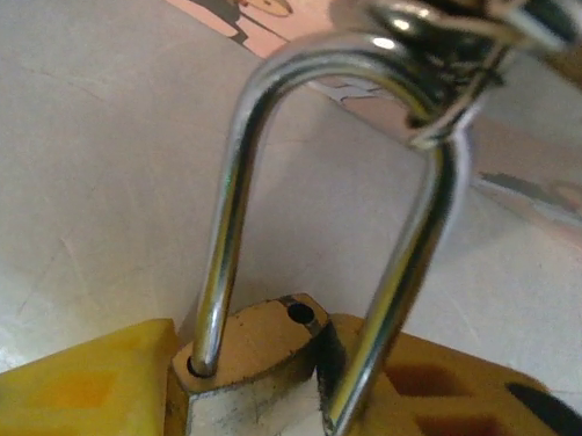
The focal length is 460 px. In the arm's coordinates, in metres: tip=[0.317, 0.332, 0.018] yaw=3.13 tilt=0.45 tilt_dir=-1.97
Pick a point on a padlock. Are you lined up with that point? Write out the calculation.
Padlock: at (245, 378)
Going straight down, the gripper lands at: (246, 341)
Gap right in the image ≈ -0.004 m
Gap up in the image ≈ 0.003 m
Image right, in the arm's axes = (cos(yaw), sin(yaw)) = (cos(3.13), sin(3.13)) = (-1.000, 0.012)
Image up, in the arm's axes = (-sin(yaw), cos(yaw)) = (-0.012, -1.000)
Move = gap right * image right + gap up * image up = -0.004 * (-1.000, 0.012) + 0.003 * (-0.012, -1.000) = (0.004, -0.003) m
New position = tip + move = (0.317, 0.332) + (0.004, -0.003) = (0.321, 0.329) m
Distance to move = sqrt(0.004^2 + (-0.003)^2) = 0.005 m
Lined up (within 0.02 m)? 0.005 < 0.02, so yes
